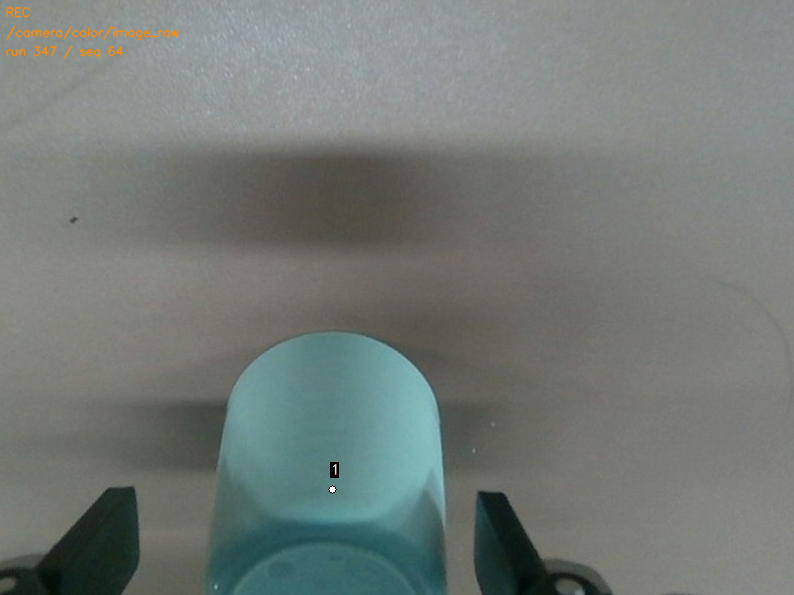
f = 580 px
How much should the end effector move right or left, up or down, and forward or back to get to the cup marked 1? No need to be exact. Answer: 0.01 meters right; 0.02 meters up; 0.04 meters back
